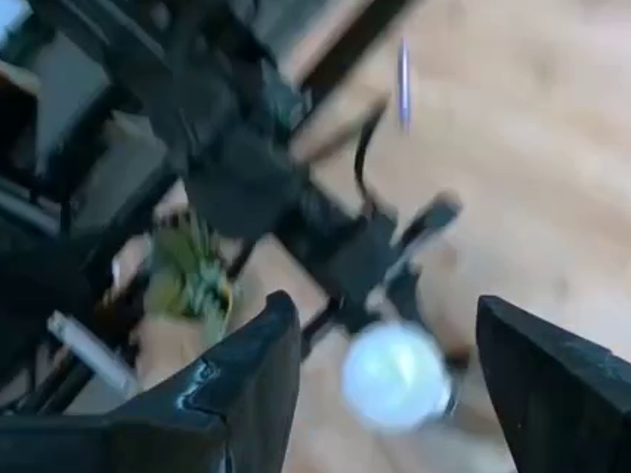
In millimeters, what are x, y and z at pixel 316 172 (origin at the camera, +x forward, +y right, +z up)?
(629, 3, 84)

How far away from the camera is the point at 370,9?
70.4cm

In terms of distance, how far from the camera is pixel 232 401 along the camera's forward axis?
0.063 m

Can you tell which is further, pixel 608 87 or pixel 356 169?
pixel 356 169

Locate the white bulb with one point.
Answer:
[392, 377]

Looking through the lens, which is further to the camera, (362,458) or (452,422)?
(362,458)

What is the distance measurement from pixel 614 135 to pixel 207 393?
43.5 cm

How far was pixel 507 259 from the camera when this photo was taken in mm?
403

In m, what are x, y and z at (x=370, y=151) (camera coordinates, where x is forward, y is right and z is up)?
(0.581, 0.067, 0.103)

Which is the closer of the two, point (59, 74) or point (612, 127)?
point (612, 127)

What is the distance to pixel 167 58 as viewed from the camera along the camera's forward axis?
0.324m

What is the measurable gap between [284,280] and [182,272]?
0.119 meters

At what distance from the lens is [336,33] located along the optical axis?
2.404 feet

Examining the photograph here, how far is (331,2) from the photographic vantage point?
2.615ft

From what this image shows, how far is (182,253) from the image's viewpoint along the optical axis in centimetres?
56.8

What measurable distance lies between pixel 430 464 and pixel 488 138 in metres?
0.309

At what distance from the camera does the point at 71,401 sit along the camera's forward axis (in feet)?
2.480

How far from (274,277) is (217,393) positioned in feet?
1.715
